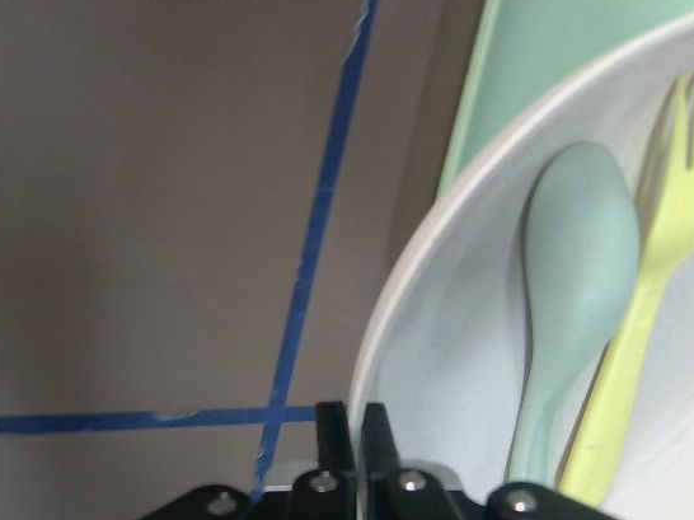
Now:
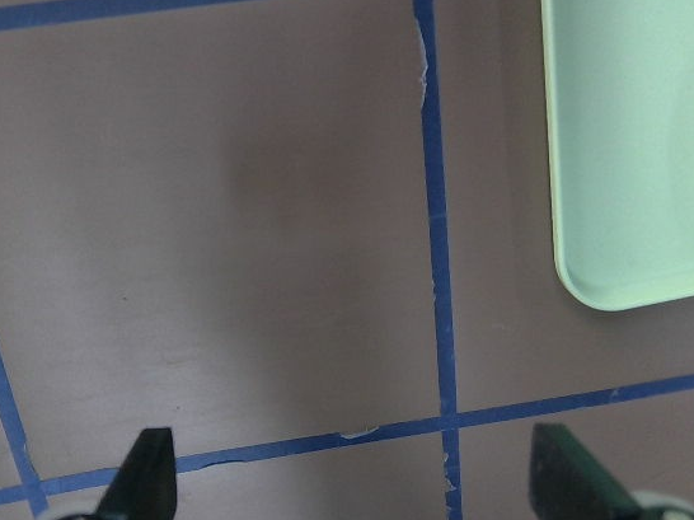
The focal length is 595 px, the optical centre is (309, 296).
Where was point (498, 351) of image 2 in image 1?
[342, 349]
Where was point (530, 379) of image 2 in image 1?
hidden
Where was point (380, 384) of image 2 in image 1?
[213, 363]
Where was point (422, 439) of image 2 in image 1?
[241, 429]
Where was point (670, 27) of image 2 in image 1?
[573, 71]
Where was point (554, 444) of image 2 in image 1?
on the gripper
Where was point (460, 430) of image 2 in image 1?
[283, 425]
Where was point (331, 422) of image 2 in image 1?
[144, 398]
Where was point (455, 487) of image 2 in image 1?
[261, 485]
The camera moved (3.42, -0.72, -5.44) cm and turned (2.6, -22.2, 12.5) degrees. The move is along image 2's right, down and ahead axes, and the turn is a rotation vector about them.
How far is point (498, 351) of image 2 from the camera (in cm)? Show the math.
Match in image 1: (342, 349)
Lens distortion: small
Without the rotation = (342, 349) rotated by (-2.6, 22.2, -12.5) degrees = (606, 347)
Disparity in x = 606 − 498 = 108 px
Pixels from centre = 606 − 309 = 297 px
Depth = (focal length × move right − pixels from centre × move ahead) / disparity = (595 × 3.42 − 297 × (-5.44)) / 108 = (2034.9 − (-1615.68)) / 108 = 3650.58 / 108 = 33.8 cm
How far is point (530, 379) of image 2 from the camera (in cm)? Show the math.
Match in image 1: hidden, so can't triangulate
Depth by eye ≈ 34.4 cm
